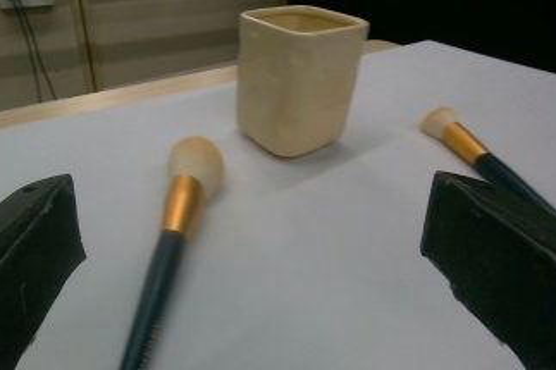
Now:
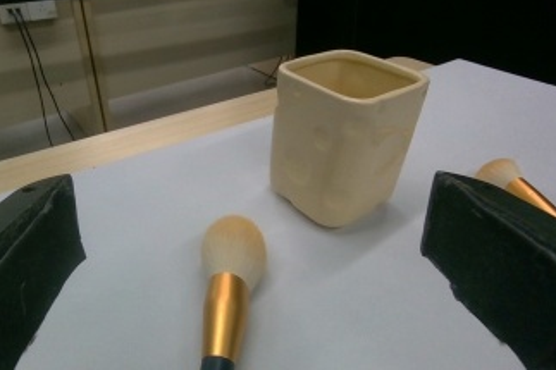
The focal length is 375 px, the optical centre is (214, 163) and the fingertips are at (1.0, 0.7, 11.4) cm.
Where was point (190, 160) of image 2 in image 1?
[167, 109]
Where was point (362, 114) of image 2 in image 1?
[305, 46]
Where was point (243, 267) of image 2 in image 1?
[201, 172]
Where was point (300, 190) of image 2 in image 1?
[259, 124]
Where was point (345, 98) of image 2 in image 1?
[291, 32]
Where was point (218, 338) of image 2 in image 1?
[175, 218]
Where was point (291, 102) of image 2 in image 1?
[250, 42]
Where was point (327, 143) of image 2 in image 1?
[279, 74]
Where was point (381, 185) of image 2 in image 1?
[330, 119]
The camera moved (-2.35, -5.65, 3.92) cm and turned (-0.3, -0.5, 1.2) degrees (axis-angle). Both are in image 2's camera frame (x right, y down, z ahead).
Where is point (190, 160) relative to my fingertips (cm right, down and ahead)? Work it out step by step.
In image 1: (167, 109)
Lens distortion: small
Without the rotation = (167, 109) rotated by (0.3, 0.5, -1.2) degrees = (169, 108)
Parallax in y = 108 - 160 = -52 px
Pixels from centre = 108 - 163 = -55 px
Depth = (focal length × move down - pixels from centre × move ahead) / parallax = (375 × (-5.65) - (-55) × 3.92) / (-52) = (-2118.75 - (-215.6)) / (-52) = -1903.15 / (-52) = 36.6 cm
Right of the camera = (x - centre x) × depth / focal length = (190 - 214) × 36.6 / 375 = -2.3 cm
Down from the camera = (y - centre y) × depth / focal length = (160 - 163) × 36.6 / 375 = -0.3 cm
Offset = (right, down, depth) - fingertips = (-2.3, -0.3, 36.6) - (1.0, 0.7, 11.4) = (-3.3, -1.0, 25.2) cm
Between the fingers? no
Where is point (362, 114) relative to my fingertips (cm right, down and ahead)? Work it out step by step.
In image 1: (305, 46)
Lens distortion: small
Without the rotation = (305, 46) rotated by (0.3, 0.5, -1.2) degrees = (306, 42)
Parallax in y = 42 - 114 = -72 px
Pixels from centre = 42 - 163 = -121 px
Depth = (focal length × move down - pixels from centre × move ahead) / parallax = (375 × (-5.65) - (-121) × 3.92) / (-72) = (-2118.75 - (-474.32)) / (-72) = -1644.43 / (-72) = 22.8 cm
Right of the camera = (x - centre x) × depth / focal length = (362 - 214) × 22.8 / 375 = 9.0 cm
Down from the camera = (y - centre y) × depth / focal length = (114 - 163) × 22.8 / 375 = -3.0 cm
Offset = (right, down, depth) - fingertips = (9.0, -3.0, 22.8) - (1.0, 0.7, 11.4) = (8.0, -3.7, 11.4) cm
Between the fingers? no
